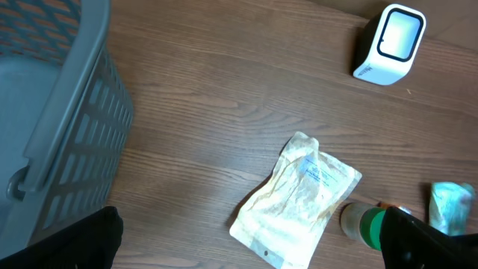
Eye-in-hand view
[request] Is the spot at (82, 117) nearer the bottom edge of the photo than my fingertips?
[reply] no
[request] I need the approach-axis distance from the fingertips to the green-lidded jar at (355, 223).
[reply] 22.4 centimeters
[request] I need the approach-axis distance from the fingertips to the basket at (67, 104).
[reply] 7.9 centimeters
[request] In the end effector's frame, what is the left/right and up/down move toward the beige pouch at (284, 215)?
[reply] right by 7.7 centimeters, down by 23.3 centimeters
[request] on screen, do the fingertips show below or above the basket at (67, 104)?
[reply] below
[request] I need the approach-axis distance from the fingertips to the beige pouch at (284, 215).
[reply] 24.0 centimeters
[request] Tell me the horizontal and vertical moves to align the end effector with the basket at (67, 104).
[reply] left by 11.2 centimeters, up by 2.1 centimeters
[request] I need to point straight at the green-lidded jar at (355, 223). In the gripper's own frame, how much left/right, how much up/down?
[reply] right by 19.3 centimeters, down by 23.6 centimeters
